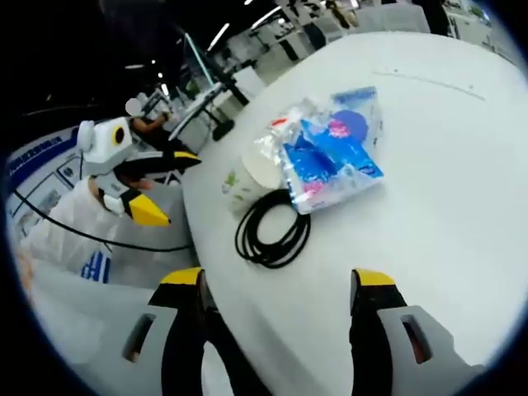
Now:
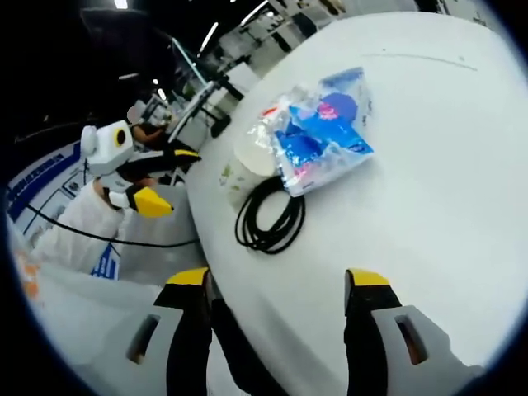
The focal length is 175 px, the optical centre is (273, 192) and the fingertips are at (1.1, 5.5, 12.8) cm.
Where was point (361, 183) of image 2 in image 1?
[369, 204]
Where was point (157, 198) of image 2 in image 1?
[153, 207]
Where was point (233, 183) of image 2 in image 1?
[237, 192]
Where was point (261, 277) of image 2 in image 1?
[259, 291]
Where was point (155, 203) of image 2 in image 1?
[151, 213]
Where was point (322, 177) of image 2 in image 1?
[332, 197]
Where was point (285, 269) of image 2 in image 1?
[286, 284]
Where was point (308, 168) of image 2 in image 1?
[318, 186]
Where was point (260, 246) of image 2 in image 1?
[261, 259]
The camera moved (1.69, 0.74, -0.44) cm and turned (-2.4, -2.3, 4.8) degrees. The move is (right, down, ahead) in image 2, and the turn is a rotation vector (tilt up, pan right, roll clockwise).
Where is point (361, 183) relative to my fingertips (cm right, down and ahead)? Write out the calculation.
Match in image 1: (369, 204)
Lens distortion: too large to triangulate
Depth by eye ≈ 17.6 cm
Right of the camera ≈ 9.6 cm
Down from the camera ≈ -1.0 cm
Offset = (right, down, depth) - fingertips = (9.6, -1.0, 17.6) - (1.1, 5.5, 12.8) = (8.5, -6.5, 4.8) cm
Would closing now pinch that exact spot? no
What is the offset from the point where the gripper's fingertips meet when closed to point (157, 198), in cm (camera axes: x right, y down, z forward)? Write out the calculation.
Match in image 1: (153, 207)
Lens distortion: too large to triangulate
Depth by eye ≈ 15.3 cm
Right of the camera ≈ -12.1 cm
Down from the camera ≈ 0.6 cm
Offset = (right, down, depth) - fingertips = (-12.1, 0.6, 15.3) - (1.1, 5.5, 12.8) = (-13.2, -4.9, 2.5) cm
Would closing now pinch that exact spot? no
